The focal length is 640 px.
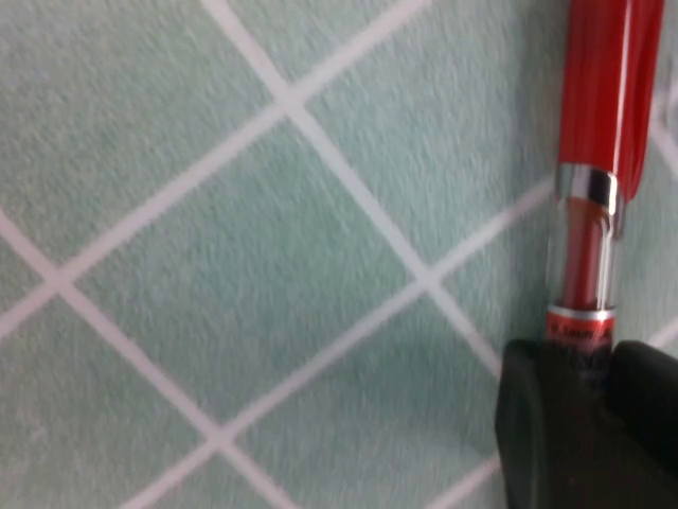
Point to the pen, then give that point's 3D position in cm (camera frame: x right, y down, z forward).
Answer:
[596, 127], at (4.2, -2.1, 10.1)

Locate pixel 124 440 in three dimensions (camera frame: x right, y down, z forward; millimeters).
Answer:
(-36, 31, 111)

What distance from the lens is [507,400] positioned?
111mm

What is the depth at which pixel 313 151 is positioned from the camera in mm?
103

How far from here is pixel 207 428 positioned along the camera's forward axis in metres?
0.113

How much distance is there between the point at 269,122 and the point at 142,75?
0.066 ft

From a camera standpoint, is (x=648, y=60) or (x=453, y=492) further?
(x=453, y=492)

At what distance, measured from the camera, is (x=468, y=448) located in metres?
0.119

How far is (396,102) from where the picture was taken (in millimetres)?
102

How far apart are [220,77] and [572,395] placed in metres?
0.070

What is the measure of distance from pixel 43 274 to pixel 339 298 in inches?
1.88

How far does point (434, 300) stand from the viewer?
111mm

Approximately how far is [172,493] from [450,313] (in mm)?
59

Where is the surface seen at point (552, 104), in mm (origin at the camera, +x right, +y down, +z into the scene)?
(36, -26, 106)

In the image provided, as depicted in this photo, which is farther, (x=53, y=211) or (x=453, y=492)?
(x=453, y=492)

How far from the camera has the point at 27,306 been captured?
10.4 cm

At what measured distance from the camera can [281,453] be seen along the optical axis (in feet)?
0.378
